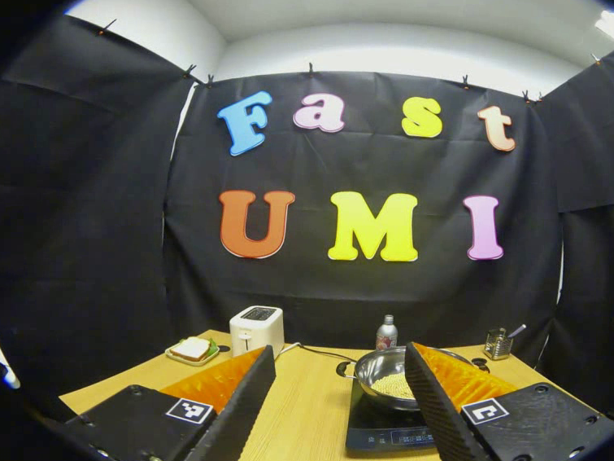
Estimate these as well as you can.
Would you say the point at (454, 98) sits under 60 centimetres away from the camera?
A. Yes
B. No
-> B
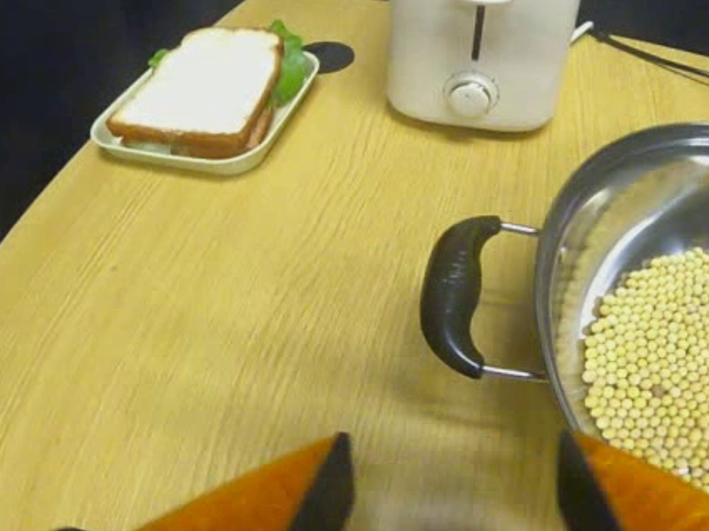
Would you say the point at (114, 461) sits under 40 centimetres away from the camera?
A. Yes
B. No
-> A
